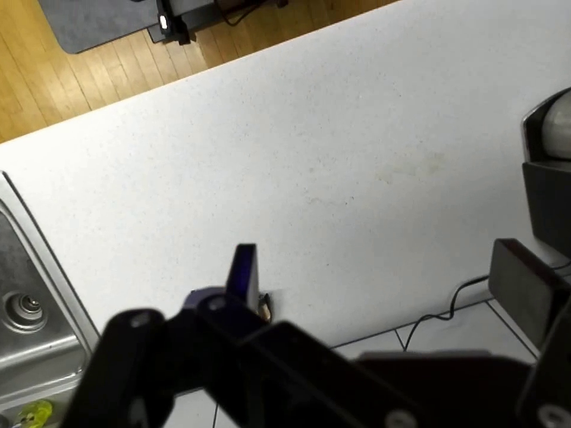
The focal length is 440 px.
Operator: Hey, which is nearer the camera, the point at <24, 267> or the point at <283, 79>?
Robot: The point at <283, 79>.
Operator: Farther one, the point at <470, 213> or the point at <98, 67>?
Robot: The point at <98, 67>.
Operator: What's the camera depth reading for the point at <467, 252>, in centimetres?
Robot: 89.7 centimetres.
